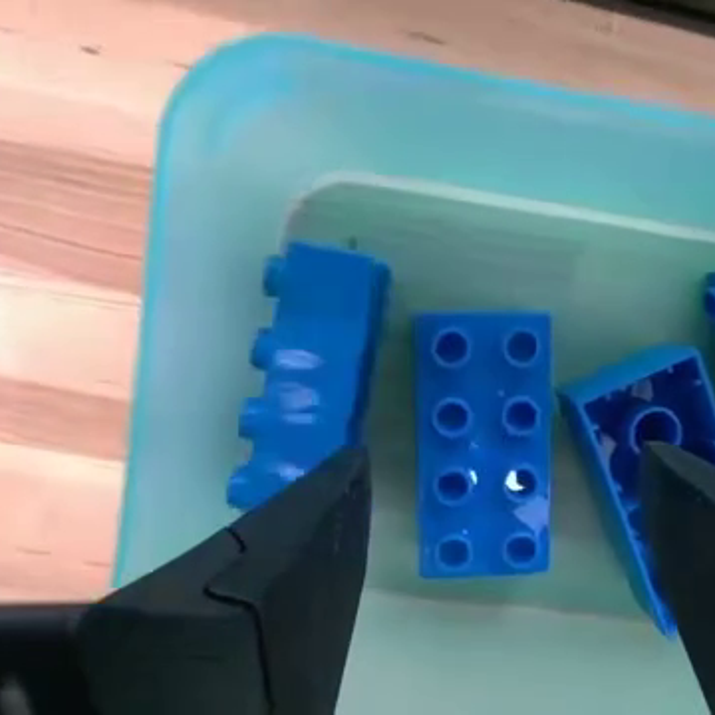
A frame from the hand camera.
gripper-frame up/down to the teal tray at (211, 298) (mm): up: 11
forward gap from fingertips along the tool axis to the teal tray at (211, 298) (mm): 69
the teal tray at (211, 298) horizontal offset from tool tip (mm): left: 74
